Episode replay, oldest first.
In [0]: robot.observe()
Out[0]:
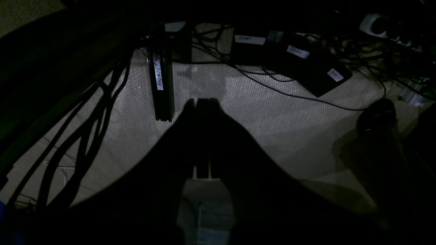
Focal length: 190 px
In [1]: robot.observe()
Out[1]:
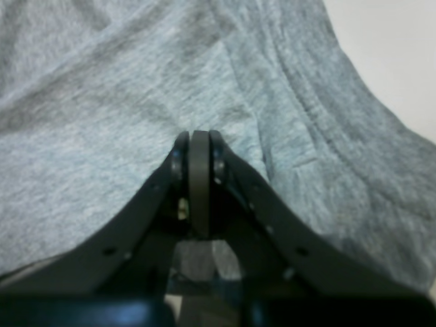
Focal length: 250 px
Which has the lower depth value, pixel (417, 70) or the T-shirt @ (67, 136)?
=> Pixel (417, 70).
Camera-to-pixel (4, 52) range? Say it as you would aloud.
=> Sixteen centimetres.
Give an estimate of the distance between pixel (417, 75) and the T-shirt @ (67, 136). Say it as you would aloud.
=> Twenty centimetres.
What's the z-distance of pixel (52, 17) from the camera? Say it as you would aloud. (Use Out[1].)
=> Sixteen centimetres.
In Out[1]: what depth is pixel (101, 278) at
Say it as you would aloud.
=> Five centimetres.
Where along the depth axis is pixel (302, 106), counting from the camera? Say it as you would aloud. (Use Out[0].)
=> Forty centimetres.
